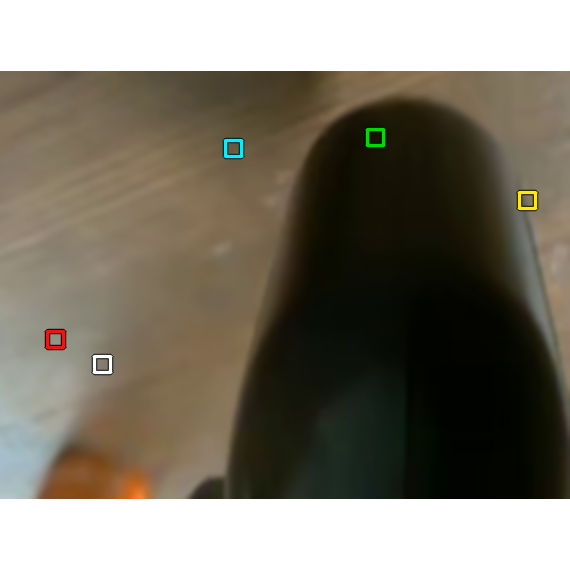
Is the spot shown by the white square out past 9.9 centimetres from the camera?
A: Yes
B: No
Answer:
A: Yes
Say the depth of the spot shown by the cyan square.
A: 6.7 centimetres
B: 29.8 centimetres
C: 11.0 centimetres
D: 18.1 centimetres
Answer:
D: 18.1 centimetres
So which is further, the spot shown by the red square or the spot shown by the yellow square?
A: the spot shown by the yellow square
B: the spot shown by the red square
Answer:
B: the spot shown by the red square
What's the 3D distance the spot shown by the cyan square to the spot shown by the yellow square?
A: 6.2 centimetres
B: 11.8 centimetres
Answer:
A: 6.2 centimetres
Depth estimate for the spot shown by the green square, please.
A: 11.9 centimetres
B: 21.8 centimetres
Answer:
A: 11.9 centimetres
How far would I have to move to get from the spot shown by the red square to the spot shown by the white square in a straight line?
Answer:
1.2 centimetres
